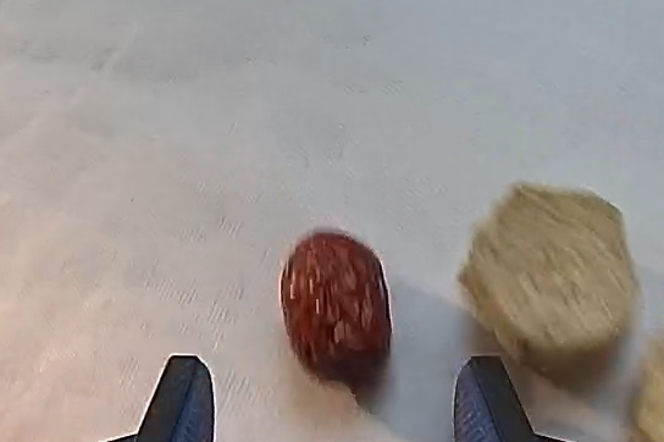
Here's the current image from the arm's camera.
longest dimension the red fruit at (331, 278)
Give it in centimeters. 2.8 centimeters
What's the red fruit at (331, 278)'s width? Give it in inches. 0.8 inches
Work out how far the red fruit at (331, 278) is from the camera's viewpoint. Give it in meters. 0.133 meters
